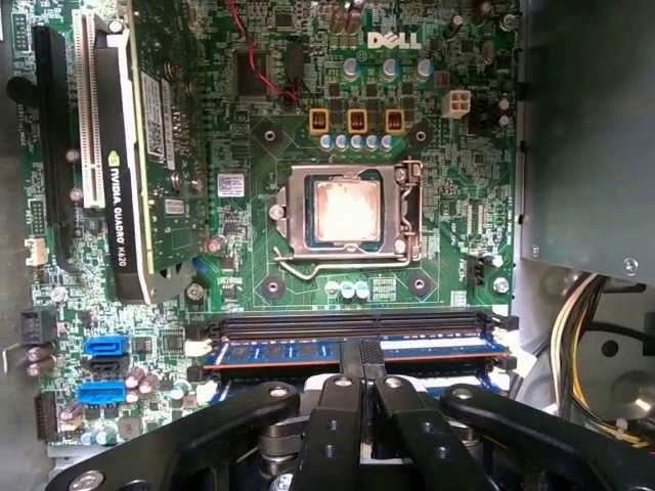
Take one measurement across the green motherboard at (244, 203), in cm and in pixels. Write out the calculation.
Physical size ~ 24.4 cm
Edge pixels: (25, 203), (513, 203)
Size in pixels = 513 - 25 = 488 px
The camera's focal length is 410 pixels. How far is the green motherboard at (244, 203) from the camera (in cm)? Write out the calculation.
Distance from the camera = focal length * physical size / size in pixels = 410 * 24.4 / 488 = 20.5 cm
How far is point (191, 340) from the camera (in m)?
0.187
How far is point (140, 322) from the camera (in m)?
0.204
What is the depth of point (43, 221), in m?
0.196
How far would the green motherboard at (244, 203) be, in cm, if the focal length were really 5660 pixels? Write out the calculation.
Distance from the camera = focal length * physical size / size in pixels = 5660 * 24.4 / 488 = 283.0 cm
